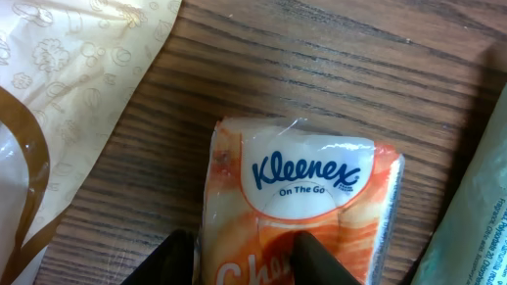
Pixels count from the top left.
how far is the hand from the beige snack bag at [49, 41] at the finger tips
That's about 7.7 centimeters.
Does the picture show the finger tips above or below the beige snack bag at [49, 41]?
The finger tips appear below the beige snack bag at [49, 41] in the picture.
